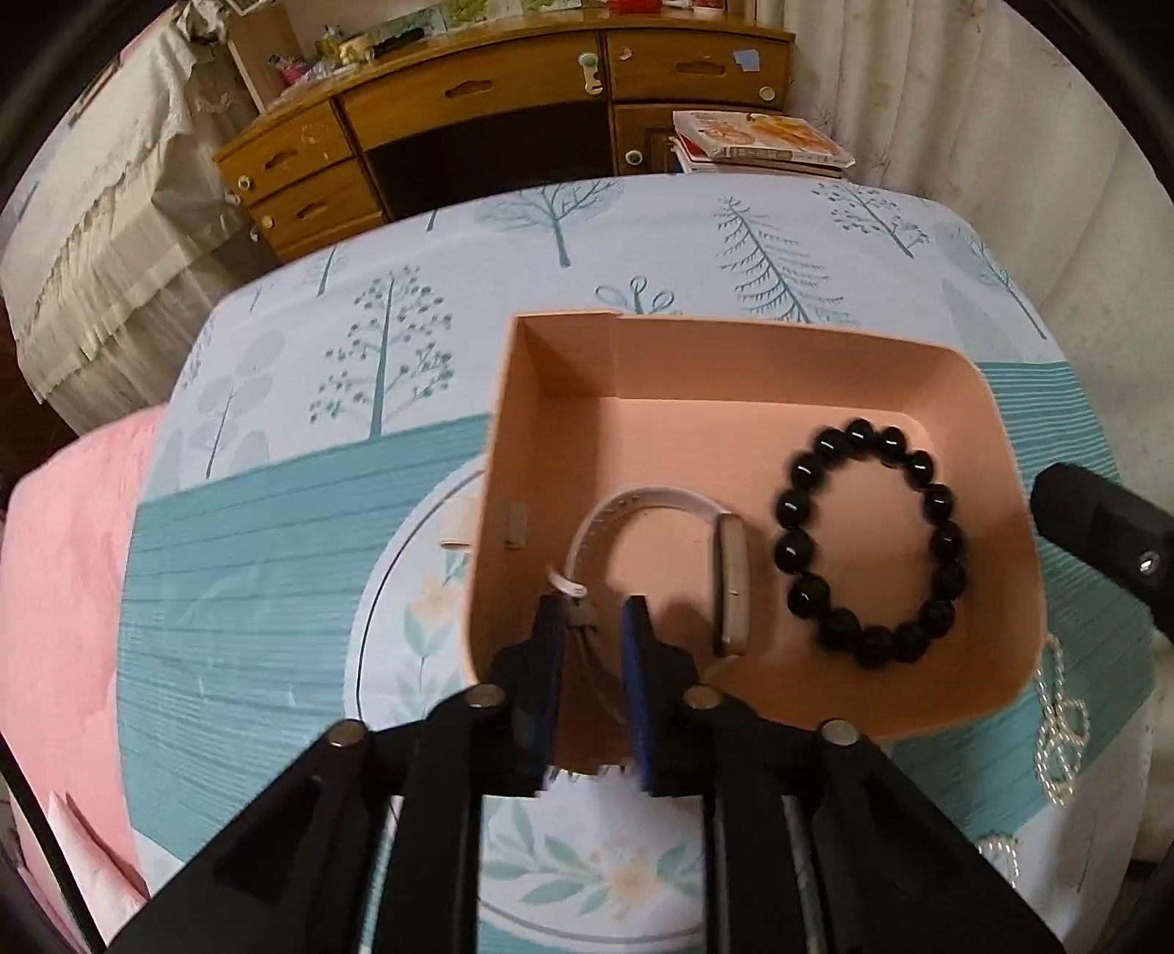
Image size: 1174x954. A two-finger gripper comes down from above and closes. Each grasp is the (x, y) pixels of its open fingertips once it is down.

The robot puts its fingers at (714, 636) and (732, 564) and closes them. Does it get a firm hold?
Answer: No

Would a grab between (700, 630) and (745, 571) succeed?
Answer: No

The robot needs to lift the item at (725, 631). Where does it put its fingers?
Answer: [[677, 595], [771, 594]]

